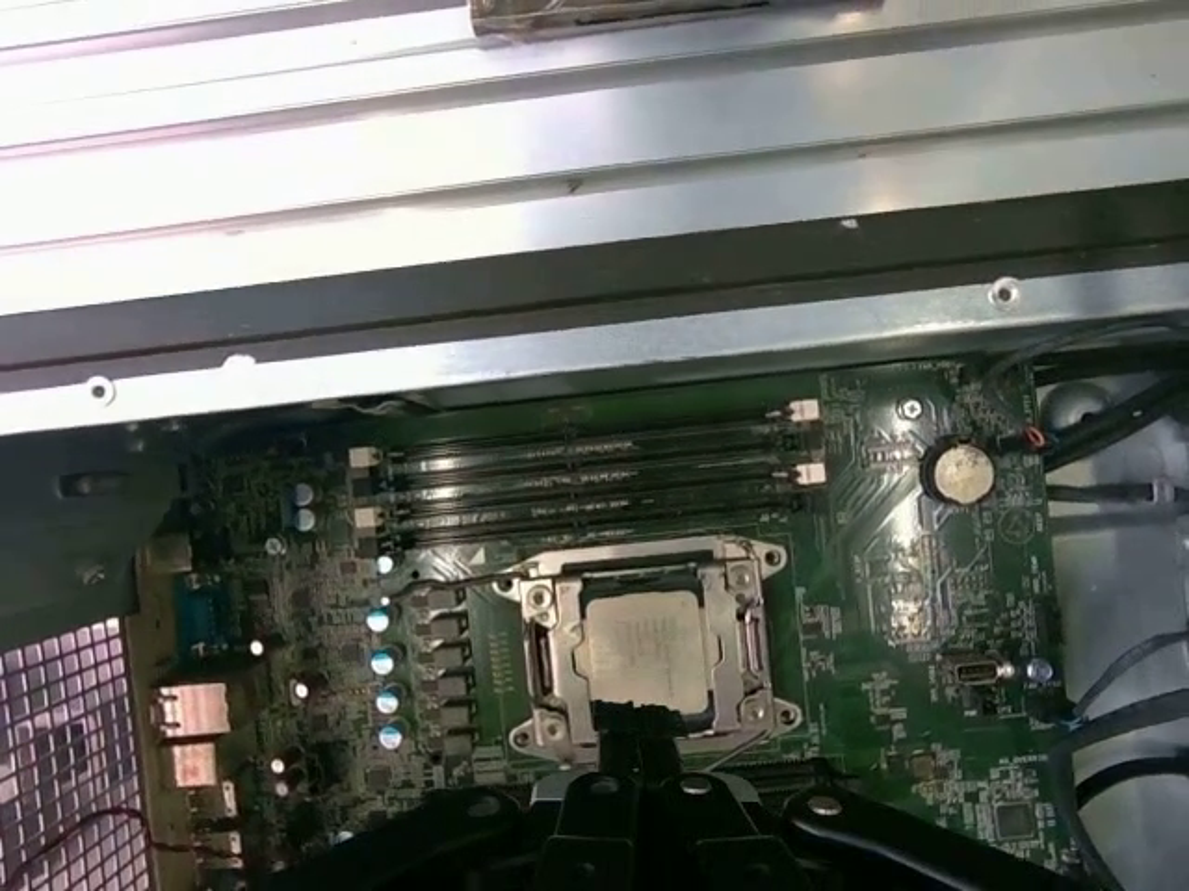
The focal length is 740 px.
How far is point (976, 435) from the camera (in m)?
0.255
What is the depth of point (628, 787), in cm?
11.4
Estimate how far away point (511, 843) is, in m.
0.108
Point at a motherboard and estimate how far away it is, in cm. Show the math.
Position in the image: (799, 561)
Endpoints: (176, 620), (1055, 614)
Size in pixels = √((1055 − 176)² + (620 − 614)²) = 879 px
True size ≈ 30.7 cm
Depth = focal length × true size ÷ size in pixels = 740 × 30.7 ÷ 879 = 25.8 cm
